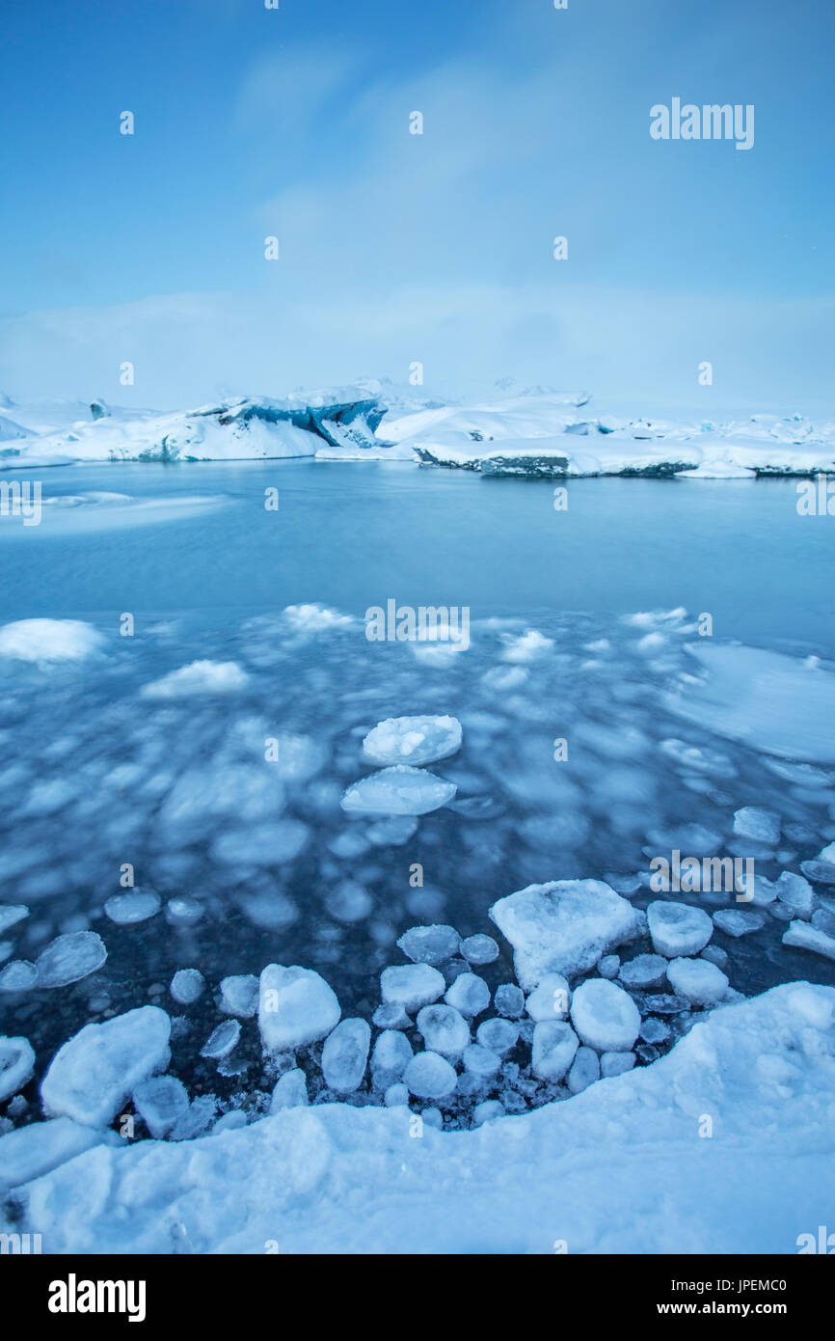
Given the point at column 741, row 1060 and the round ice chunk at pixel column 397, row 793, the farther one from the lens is the round ice chunk at pixel column 397, row 793.
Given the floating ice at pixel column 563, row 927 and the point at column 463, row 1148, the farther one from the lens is the floating ice at pixel column 563, row 927.
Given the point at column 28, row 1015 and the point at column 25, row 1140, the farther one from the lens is the point at column 28, row 1015.
